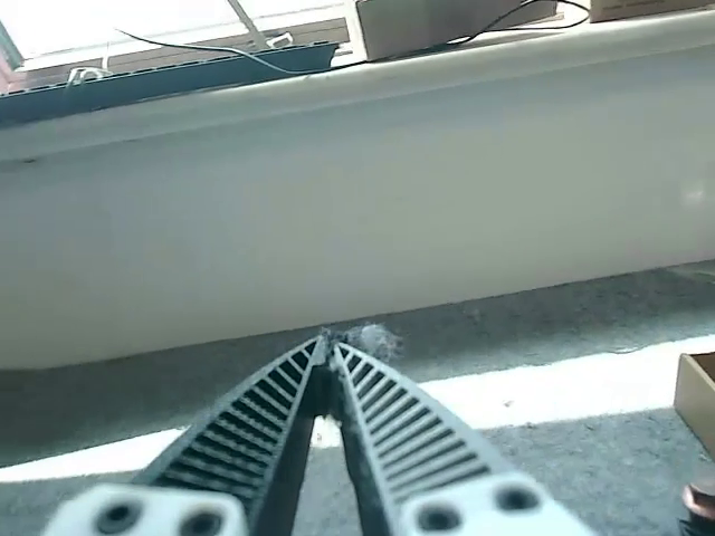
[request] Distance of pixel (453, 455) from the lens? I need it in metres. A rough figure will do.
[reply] Roughly 0.09 metres.
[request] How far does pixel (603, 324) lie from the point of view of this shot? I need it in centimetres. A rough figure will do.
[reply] About 49 centimetres.
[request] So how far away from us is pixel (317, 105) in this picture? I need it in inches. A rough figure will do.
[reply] Pixel (317, 105) sits about 18 inches away.
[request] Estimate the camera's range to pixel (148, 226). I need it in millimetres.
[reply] About 525 millimetres.
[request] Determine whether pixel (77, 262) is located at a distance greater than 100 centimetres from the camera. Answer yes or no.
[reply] No
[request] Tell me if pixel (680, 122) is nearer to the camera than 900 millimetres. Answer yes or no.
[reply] Yes
